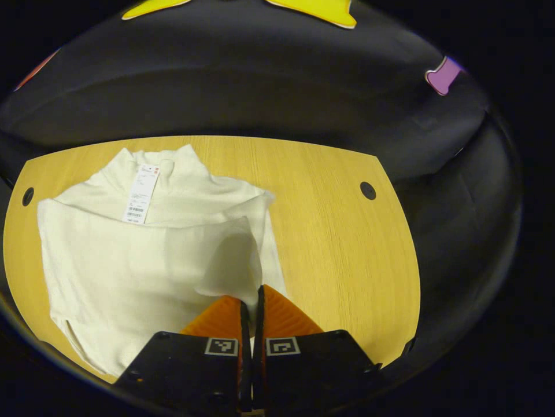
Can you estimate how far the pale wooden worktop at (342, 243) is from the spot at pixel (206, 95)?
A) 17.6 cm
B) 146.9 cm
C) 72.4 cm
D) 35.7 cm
D

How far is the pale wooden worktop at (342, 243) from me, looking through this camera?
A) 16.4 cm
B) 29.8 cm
B

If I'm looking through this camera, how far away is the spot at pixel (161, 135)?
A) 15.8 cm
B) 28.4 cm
B

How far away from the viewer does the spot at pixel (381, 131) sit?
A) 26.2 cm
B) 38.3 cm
B

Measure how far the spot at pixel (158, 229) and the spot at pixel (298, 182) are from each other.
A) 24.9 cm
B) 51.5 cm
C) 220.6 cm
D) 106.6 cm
A

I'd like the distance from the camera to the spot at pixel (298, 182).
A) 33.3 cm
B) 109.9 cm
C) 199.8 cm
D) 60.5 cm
A

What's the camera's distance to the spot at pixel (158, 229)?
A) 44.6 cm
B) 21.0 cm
B

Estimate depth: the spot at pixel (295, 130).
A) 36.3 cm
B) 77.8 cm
A

